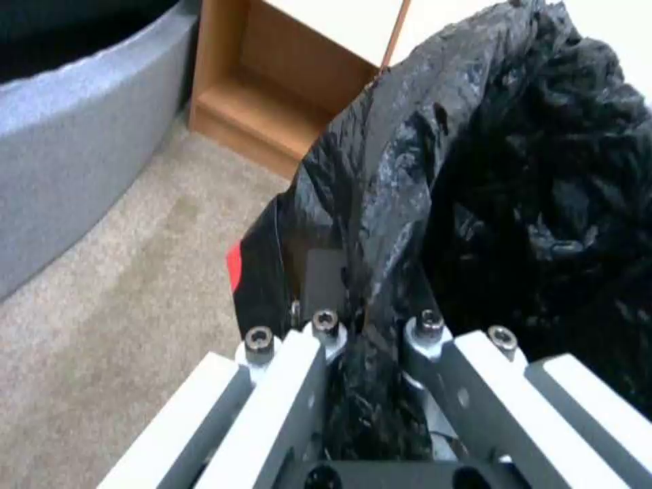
sensor-to-surface at x=94, y=420 distance: 369 millimeters
camera range gap the surface at x=473, y=84 over the surface at x=434, y=399: 30 millimeters
the surface at x=223, y=333 z-depth: 502 millimeters
